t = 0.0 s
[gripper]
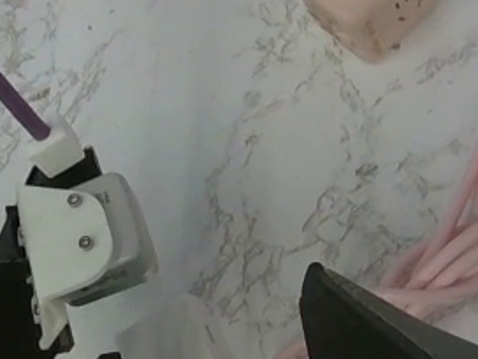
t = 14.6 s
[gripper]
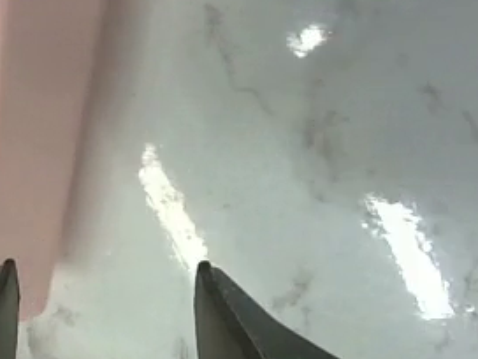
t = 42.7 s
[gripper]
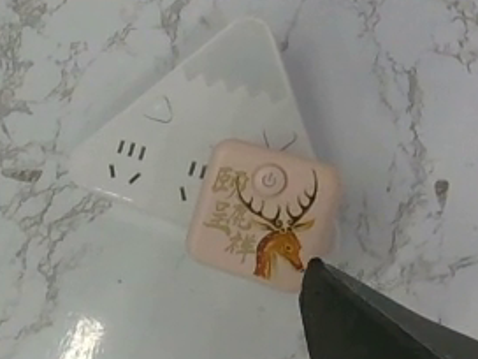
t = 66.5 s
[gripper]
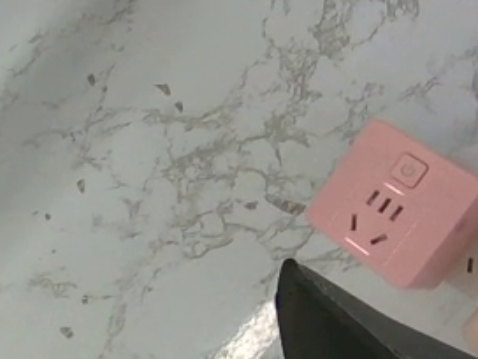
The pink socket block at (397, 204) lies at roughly 324 millimeters from the camera.
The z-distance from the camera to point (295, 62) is 471 millimeters.
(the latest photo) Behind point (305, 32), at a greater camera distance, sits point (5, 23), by 83 millimeters.
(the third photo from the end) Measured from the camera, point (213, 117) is 174 millimeters away.
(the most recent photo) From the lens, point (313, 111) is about 456 millimeters away.
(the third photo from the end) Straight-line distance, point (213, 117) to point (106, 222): 55 millimeters.
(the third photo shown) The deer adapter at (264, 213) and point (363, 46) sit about 165 millimeters from each other.
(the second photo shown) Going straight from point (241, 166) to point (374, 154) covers 34 millimeters.
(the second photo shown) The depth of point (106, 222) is 206 millimeters.
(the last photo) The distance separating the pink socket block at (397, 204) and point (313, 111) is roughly 145 millimeters.
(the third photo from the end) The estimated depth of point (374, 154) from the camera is 159 millimeters.
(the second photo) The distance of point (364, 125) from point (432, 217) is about 25 millimeters.
